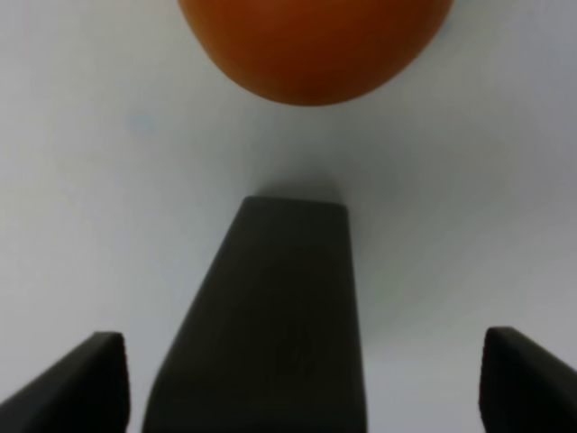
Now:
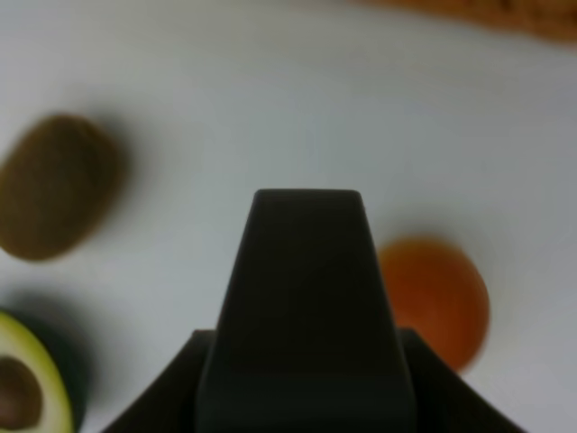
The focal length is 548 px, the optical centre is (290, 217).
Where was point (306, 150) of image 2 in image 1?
out of view
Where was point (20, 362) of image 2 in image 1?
out of view
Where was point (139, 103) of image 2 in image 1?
out of view
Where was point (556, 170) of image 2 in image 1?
out of view
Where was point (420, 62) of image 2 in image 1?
out of view
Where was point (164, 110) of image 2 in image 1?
out of view
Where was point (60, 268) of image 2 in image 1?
out of view
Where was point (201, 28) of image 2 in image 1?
out of view
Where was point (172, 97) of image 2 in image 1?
out of view
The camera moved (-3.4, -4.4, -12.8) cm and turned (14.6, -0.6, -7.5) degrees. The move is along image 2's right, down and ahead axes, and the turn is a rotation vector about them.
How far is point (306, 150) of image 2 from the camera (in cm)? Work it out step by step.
Same point in image 1: out of view, so can't triangulate
Estimated depth: about 29.5 cm
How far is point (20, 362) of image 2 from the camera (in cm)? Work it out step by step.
Same point in image 1: out of view, so can't triangulate
Estimated depth: about 29.0 cm
